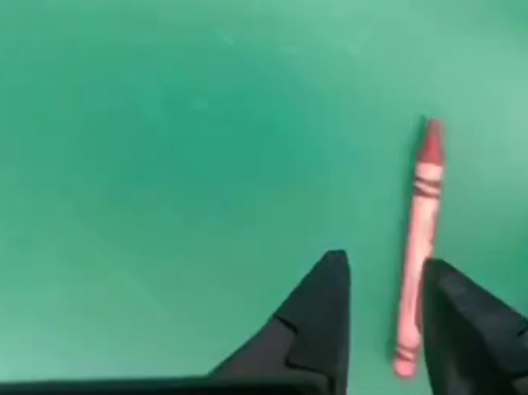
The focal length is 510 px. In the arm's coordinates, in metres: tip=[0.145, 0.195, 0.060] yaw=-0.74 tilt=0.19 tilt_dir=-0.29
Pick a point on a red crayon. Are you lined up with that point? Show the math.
Red crayon: at (431, 162)
Spot straight below the gripper: (345, 218)
Error right in the picture ≈ 0.025 m
Error up in the picture ≈ 0.016 m
Picture right, in the arm's axes = (cos(yaw), sin(yaw)) = (cos(-0.74), sin(-0.74)) = (0.738, -0.674)
Picture up, in the arm's axes = (-sin(yaw), cos(yaw)) = (0.674, 0.738)
Move = error right * picture right + error up * picture up = 0.025 * (0.738, -0.674) + 0.016 * (0.674, 0.738) = (0.029, -0.005) m
Goal = tip + move = (0.145, 0.195) + (0.029, -0.005) = (0.174, 0.190) m
Length of the move = sqrt(0.029^2 + (-0.005)^2) = 0.029 m
Lined up (within 0.02 m)? 0.029 >= 0.02, so no
